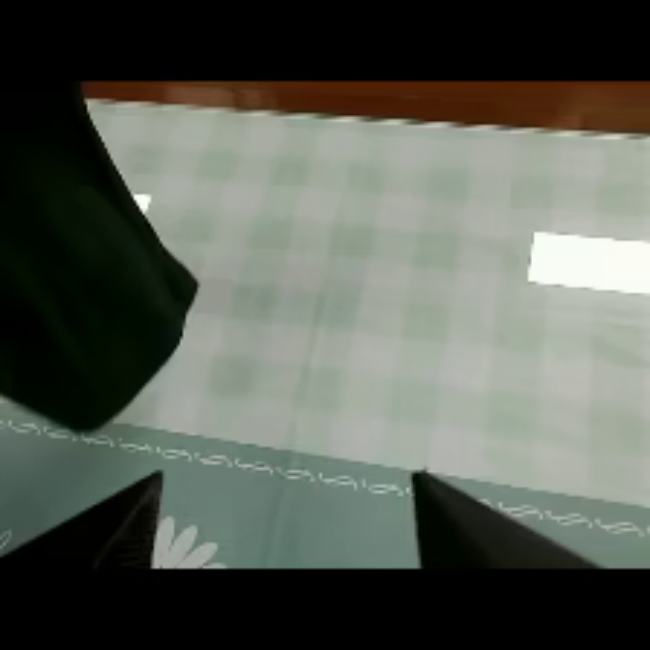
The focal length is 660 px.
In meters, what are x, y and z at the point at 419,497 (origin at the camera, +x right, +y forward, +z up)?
(0.039, 0.187, -0.039)

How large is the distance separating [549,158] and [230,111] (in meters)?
0.338

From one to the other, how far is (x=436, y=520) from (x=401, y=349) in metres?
0.419

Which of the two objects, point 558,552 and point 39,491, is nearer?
point 558,552

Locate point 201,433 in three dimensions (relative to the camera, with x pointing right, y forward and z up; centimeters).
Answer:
(-6.9, 57.2, -6.3)

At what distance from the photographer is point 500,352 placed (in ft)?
1.879

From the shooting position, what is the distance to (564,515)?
50.9 cm

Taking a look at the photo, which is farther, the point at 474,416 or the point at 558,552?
the point at 474,416

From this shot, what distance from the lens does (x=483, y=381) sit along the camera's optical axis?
22.18 inches

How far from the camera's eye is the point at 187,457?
56.4cm

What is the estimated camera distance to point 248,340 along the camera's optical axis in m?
0.607

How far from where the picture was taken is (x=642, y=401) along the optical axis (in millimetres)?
539

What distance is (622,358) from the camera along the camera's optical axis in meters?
0.557

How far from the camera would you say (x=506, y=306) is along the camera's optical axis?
0.590 m

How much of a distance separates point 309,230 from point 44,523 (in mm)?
358

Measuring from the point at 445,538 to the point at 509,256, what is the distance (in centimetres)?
49.5

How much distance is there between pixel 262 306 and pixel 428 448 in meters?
0.200

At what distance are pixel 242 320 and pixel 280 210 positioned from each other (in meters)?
0.128

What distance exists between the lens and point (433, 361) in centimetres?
57.6

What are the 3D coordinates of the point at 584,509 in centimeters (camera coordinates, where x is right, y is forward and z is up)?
(23.1, 50.9, -11.3)
